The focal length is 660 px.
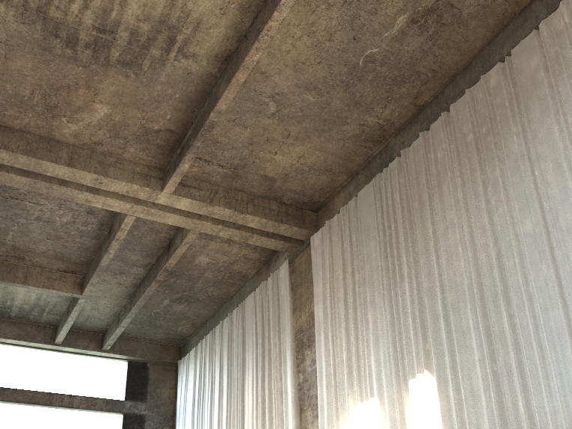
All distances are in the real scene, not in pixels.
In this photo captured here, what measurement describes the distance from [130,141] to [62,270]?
231 inches

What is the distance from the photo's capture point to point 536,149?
9.14m

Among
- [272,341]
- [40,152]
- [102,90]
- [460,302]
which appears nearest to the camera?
[460,302]

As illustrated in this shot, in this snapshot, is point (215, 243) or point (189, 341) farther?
point (189, 341)

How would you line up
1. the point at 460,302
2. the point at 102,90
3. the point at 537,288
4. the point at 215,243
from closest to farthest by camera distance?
the point at 537,288, the point at 460,302, the point at 102,90, the point at 215,243

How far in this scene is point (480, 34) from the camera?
10.8 metres

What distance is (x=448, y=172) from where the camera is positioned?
35.6 feet

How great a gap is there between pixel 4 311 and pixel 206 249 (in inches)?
279

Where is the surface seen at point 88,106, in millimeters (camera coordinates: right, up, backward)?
(-3498, 1892, -12147)

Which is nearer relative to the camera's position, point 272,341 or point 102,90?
point 102,90

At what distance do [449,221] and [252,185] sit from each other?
200 inches

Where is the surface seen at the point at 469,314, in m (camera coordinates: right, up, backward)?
(2.70, -1.46, -9.48)

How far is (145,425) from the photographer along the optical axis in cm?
2038

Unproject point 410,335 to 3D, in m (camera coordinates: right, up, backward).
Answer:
(2.06, -2.00, -10.63)

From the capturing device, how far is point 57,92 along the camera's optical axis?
38.9ft

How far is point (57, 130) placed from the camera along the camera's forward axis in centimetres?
1268

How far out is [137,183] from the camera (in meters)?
13.3

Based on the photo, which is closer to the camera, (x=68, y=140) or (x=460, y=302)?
(x=460, y=302)

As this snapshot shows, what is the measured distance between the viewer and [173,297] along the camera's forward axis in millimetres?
18737

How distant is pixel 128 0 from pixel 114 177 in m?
3.88

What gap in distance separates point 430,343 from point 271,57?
5.35 m

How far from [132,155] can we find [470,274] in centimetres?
711

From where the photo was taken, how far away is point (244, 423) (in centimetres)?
1569
